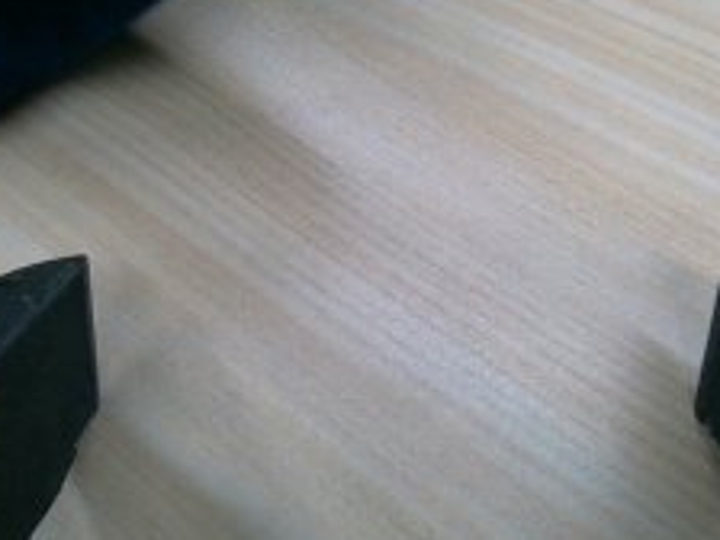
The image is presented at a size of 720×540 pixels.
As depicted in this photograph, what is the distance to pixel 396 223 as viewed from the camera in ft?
0.382

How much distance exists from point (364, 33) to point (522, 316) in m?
0.063

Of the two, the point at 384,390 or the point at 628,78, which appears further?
the point at 628,78

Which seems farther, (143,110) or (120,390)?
(143,110)

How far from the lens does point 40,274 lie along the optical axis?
0.078 meters

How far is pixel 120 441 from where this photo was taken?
0.329ft

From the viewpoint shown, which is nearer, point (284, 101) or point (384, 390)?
point (384, 390)

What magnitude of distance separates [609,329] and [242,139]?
6.8 centimetres

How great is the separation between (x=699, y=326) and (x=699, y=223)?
1.9 cm

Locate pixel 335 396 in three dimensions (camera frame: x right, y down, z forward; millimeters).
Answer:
(-4, 19, 104)

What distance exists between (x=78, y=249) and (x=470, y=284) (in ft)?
0.209

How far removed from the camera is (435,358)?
0.107 meters

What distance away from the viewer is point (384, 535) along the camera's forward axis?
97 millimetres

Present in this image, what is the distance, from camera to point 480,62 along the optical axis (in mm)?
132

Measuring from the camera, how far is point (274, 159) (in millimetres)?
121

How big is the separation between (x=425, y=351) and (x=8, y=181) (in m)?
0.076

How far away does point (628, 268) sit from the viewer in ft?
0.377

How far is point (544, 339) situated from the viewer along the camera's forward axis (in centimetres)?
10.9

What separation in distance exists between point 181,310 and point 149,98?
0.043m

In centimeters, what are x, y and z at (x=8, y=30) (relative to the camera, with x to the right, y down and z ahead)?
(-6.1, -4.2, 11.6)

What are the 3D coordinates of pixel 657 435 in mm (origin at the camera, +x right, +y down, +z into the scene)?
(43, 24, 104)
